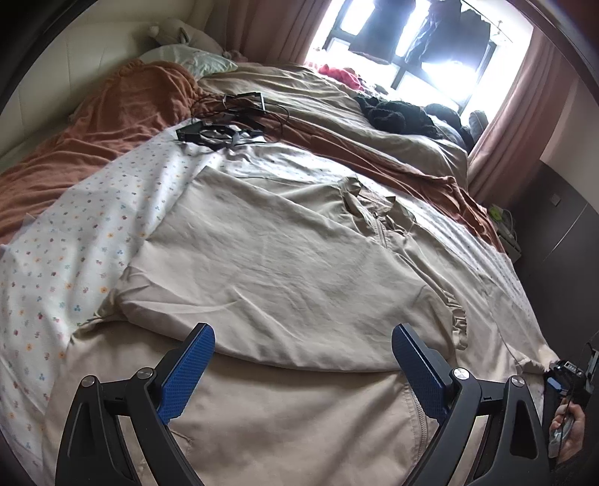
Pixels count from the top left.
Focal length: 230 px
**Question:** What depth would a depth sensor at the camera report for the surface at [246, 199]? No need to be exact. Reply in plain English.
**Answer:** Along the camera's viewing axis, the surface at [246, 199] is 32 centimeters out.

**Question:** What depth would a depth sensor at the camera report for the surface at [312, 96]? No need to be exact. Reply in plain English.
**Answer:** Along the camera's viewing axis, the surface at [312, 96] is 87 centimeters out.

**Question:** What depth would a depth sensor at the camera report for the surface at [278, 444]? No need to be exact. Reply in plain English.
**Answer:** Along the camera's viewing axis, the surface at [278, 444] is 13 centimeters out.

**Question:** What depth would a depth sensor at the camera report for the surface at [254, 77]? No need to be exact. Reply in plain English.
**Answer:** Along the camera's viewing axis, the surface at [254, 77] is 72 centimeters out.

